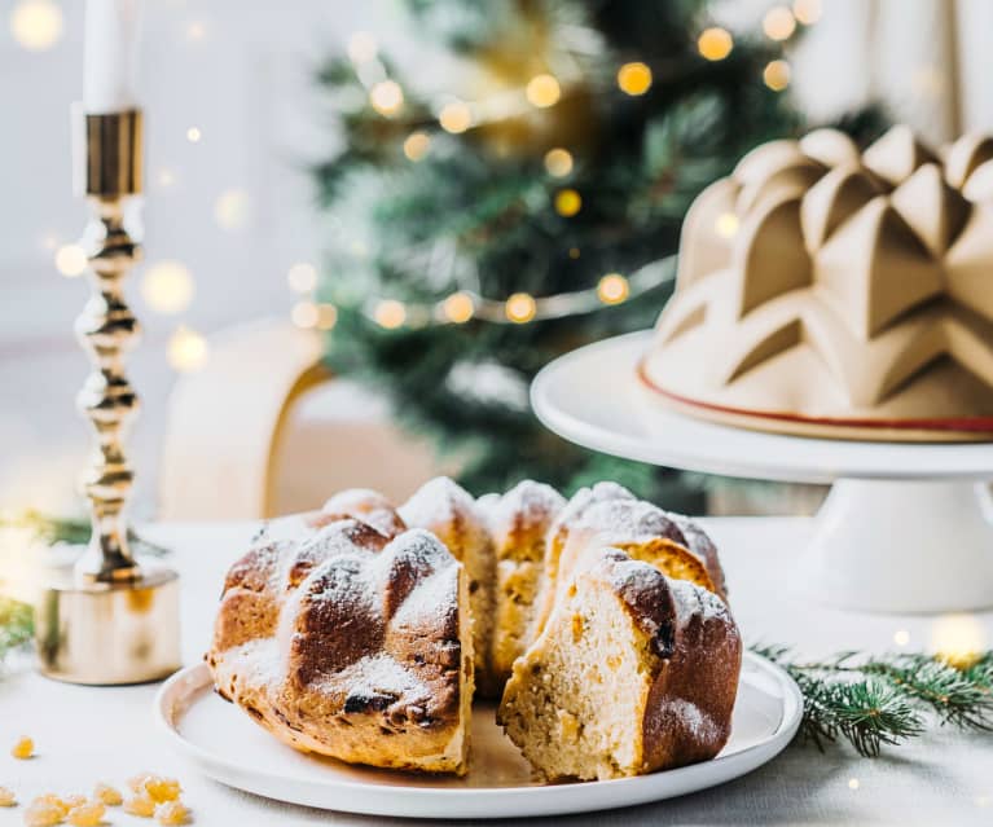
Please, the length of the gold candlestick holder seen at (x=106, y=579)?
Around 10.4 inches, longest side.
